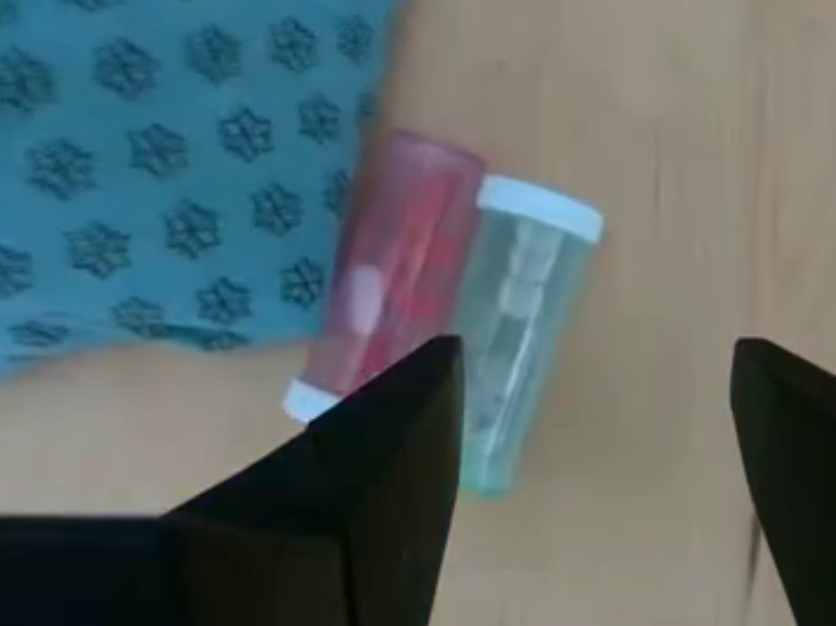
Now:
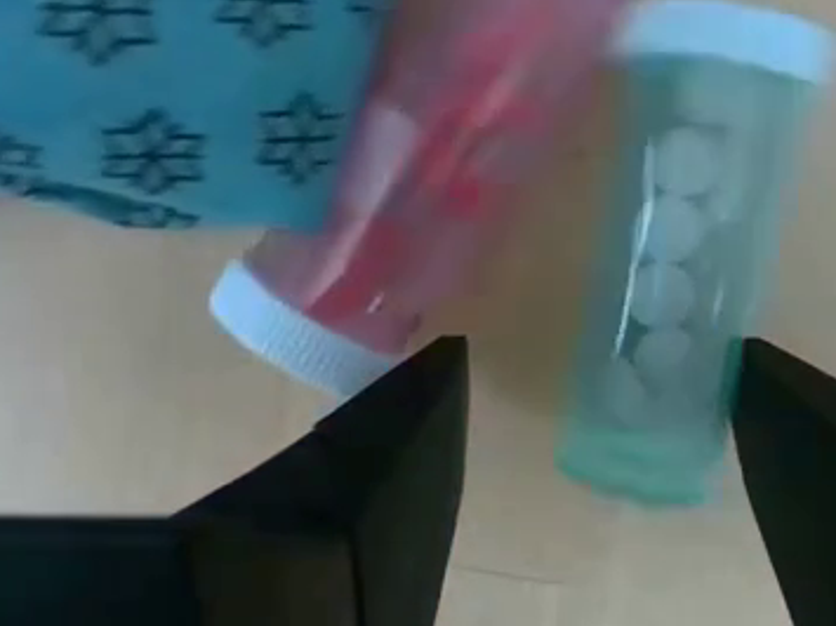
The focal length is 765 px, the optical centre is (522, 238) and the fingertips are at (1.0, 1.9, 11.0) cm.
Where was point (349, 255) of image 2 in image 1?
[360, 359]
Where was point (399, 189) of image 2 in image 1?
[381, 315]
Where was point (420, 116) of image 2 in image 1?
[384, 267]
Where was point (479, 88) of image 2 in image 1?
[412, 244]
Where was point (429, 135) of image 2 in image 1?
[391, 278]
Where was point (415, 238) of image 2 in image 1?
[398, 342]
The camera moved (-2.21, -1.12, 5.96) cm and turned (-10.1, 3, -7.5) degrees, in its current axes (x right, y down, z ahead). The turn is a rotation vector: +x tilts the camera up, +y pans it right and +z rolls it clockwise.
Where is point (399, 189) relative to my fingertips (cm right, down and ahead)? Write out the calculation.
Same point in image 1: (381, 315)
Lens distortion: small
Corrected for the turn = (381, 315) rotated by (10.1, -3, 7.5) degrees = (339, 158)
Parallax in x = 339 - 399 = -60 px
Pixels from centre = 339 - 522 = -183 px
Depth = (focal length × move right - pixels from centre × move ahead) / parallax = (765 × (-2.21) - (-183) × 5.96) / (-60) = (-1690.65 - (-1090.68)) / (-60) = -599.97 / (-60) = 10.0 cm
Right of the camera = (x - centre x) × depth / focal length = (399 - 522) × 10.0 / 765 = -1.6 cm
Down from the camera = (y - centre y) × depth / focal length = (189 - 238) × 10.0 / 765 = -0.6 cm
Offset = (right, down, depth) - fingertips = (-1.6, -0.6, 10.0) - (1.0, 1.9, 11.0) = (-2.6, -2.5, -1.0) cm
Between the fingers? no
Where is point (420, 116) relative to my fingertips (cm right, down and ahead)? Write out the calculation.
Same point in image 1: (384, 267)
Lens distortion: small
Corrected for the turn = (384, 267) rotated by (10.1, -3, 7.5) degrees = (347, 110)
Parallax in x = 347 - 420 = -73 px
Pixels from centre = 347 - 522 = -175 px
Depth = (focal length × move right - pixels from centre × move ahead) / parallax = (765 × (-2.21) - (-175) × 5.96) / (-73) = (-1690.65 - (-1043)) / (-73) = -647.65 / (-73) = 8.9 cm
Right of the camera = (x - centre x) × depth / focal length = (420 - 522) × 8.9 / 765 = -1.2 cm
Down from the camera = (y - centre y) × depth / focal length = (116 - 238) × 8.9 / 765 = -1.4 cm
Offset = (right, down, depth) - fingertips = (-1.2, -1.4, 8.9) - (1.0, 1.9, 11.0) = (-2.2, -3.3, -2.1) cm
Between the fingers? no
